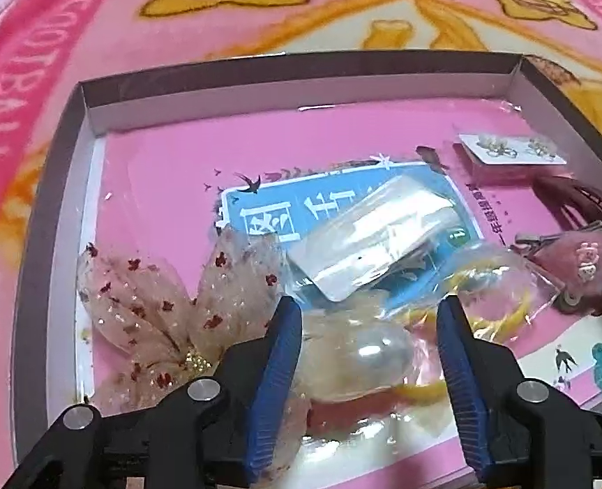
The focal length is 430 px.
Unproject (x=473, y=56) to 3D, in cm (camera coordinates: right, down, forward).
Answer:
(11.6, -12.9, 25.8)

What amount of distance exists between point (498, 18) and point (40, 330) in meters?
0.473

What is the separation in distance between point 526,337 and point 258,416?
0.145 metres

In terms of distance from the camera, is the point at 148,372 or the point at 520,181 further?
the point at 520,181

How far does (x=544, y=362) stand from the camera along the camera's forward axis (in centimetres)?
16.5

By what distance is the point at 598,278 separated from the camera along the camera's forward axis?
167 mm

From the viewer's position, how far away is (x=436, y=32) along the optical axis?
0.339m

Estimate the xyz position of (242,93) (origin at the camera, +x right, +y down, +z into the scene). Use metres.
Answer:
(-0.037, -0.088, 0.244)

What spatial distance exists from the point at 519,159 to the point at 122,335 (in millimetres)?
223

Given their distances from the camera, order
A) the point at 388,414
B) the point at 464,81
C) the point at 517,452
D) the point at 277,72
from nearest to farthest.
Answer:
the point at 517,452, the point at 388,414, the point at 277,72, the point at 464,81

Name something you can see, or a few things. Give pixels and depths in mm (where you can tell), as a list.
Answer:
- clear packet [375, 237]
- earring card [511, 148]: 228 mm
- pink bear blanket [19, 110]: 252 mm
- dark pink hair clip [585, 250]: 165 mm
- shallow box [298, 72]: 243 mm

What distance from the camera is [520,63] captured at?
26.4 cm

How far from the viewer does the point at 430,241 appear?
0.182m

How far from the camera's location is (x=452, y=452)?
0.143 metres

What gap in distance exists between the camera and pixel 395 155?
23.7 centimetres

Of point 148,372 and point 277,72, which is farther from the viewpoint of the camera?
point 277,72

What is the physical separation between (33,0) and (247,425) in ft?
1.544

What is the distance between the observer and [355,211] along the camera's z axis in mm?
193
